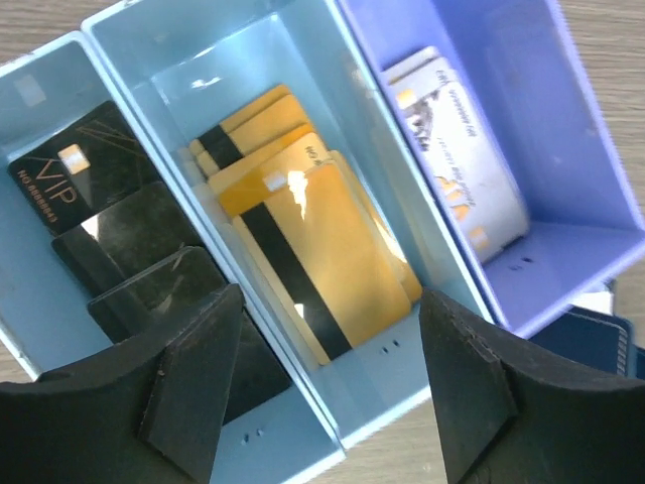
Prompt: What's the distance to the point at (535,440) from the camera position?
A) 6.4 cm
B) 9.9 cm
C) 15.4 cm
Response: A

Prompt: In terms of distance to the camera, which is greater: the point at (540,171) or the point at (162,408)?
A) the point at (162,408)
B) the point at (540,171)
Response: B

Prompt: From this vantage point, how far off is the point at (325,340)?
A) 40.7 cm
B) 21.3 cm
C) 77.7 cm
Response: B

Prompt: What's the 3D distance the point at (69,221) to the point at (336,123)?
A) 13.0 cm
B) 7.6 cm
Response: A

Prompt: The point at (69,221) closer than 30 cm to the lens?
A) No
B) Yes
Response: B

